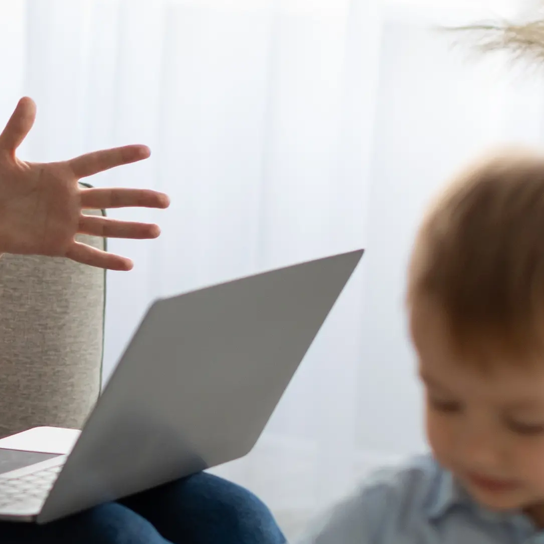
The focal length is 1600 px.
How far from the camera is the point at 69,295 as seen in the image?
6.02 feet

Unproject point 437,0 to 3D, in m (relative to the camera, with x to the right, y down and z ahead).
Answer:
(0.29, -0.47, 2.84)

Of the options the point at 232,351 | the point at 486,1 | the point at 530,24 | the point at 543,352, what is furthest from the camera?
the point at 486,1

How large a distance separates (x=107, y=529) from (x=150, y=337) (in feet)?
0.85

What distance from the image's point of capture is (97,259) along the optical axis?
1558 millimetres

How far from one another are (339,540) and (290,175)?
2.08 m

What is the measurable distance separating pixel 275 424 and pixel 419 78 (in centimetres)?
70

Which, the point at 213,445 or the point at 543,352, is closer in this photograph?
the point at 543,352

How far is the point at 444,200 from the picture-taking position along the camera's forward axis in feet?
2.79

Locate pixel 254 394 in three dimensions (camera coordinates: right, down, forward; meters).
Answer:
(-0.01, 0.10, 1.37)

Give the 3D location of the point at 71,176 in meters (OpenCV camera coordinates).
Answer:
(-0.19, -0.09, 1.54)

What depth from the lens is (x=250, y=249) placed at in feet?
9.85

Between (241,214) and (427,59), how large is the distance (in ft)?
1.46

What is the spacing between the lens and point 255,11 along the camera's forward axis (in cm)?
293

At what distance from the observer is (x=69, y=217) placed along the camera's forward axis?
1546 millimetres

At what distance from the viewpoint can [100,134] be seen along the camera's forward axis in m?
3.05

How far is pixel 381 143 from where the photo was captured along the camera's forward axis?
2.88 m

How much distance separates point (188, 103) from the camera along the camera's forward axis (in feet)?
9.82

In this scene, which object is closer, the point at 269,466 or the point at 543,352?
the point at 543,352

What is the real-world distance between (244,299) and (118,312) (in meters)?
1.91

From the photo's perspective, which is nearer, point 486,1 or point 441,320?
point 441,320

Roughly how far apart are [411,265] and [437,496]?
0.14 metres

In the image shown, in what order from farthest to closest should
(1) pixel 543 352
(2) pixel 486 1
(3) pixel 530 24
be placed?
(2) pixel 486 1
(3) pixel 530 24
(1) pixel 543 352
